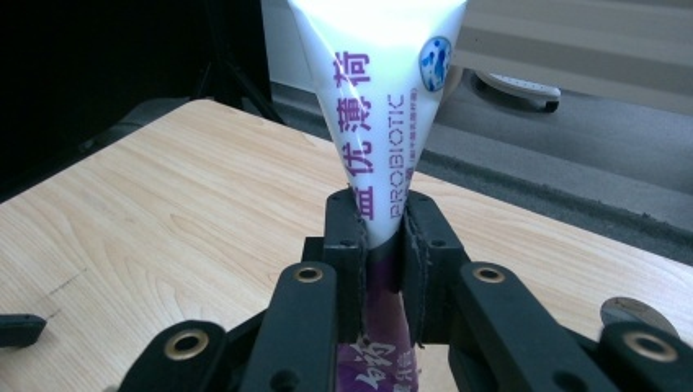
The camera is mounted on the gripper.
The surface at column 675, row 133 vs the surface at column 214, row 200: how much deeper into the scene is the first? Around 1.116 m, I think.
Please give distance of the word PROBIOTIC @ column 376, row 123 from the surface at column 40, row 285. Roughly 0.343 m in a straight line.
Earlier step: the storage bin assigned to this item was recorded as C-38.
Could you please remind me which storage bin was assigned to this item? The assigned storage bin is C-38.
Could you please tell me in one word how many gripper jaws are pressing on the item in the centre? Two
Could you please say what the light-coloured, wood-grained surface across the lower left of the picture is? A wooden tabletop
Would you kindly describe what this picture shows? A black gripper is squeezing a white and purple tube with Chinese writing on it above a light wooden table.
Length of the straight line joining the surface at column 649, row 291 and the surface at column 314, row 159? About 0.327 m.
